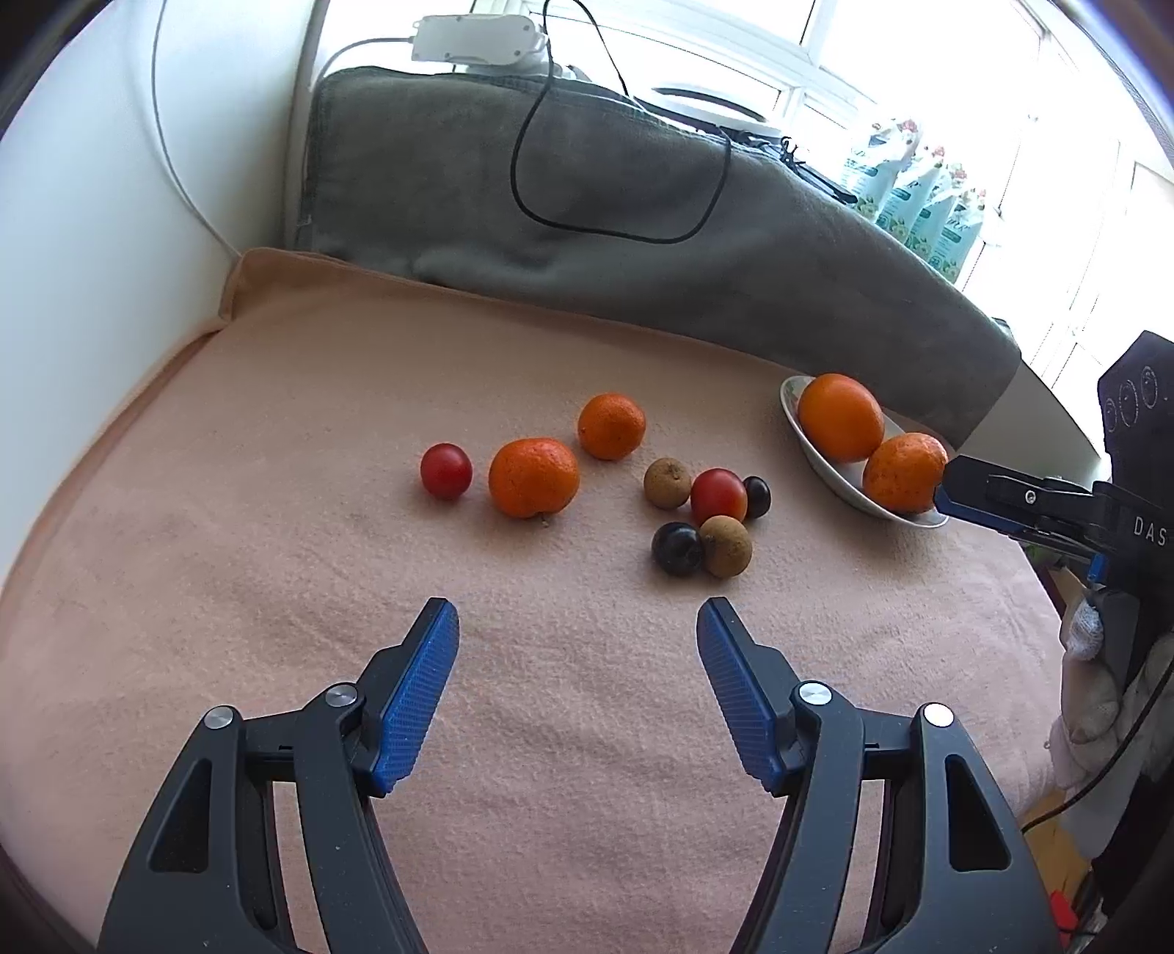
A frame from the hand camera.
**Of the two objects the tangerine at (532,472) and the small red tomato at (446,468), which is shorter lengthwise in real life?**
The small red tomato

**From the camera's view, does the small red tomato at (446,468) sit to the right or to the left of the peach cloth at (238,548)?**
Right

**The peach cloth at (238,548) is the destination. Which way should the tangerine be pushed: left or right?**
Left

